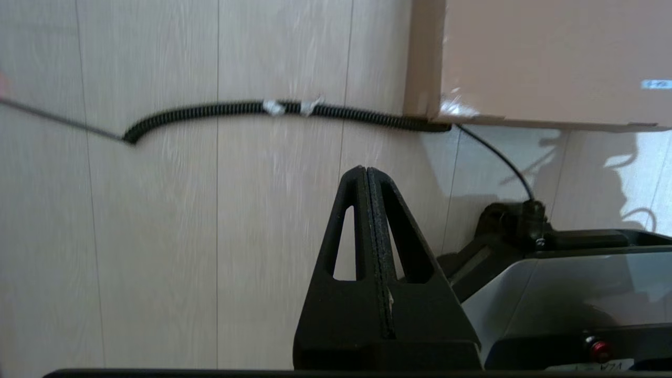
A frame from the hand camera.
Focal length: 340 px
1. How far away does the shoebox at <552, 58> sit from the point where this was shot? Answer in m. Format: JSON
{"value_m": 0.425}
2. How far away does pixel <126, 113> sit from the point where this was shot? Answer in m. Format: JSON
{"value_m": 0.518}
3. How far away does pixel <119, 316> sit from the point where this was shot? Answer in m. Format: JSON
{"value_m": 0.605}
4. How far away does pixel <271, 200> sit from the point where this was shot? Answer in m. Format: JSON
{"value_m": 0.569}
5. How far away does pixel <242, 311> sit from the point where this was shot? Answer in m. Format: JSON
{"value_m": 0.618}
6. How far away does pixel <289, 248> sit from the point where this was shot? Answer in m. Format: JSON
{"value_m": 0.593}
